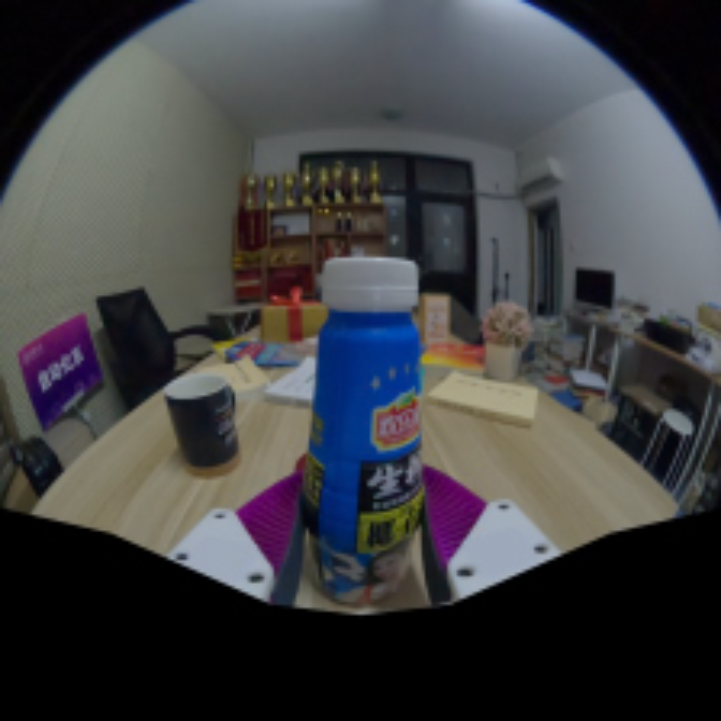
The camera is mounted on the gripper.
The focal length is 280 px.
In the real world, the longest dimension of the white screw cap seen at 368,284 is about 3.2 cm.
Of the white screw cap seen at 368,284 and the round wooden table seen at 194,484, the one in front from the camera's view is the white screw cap.
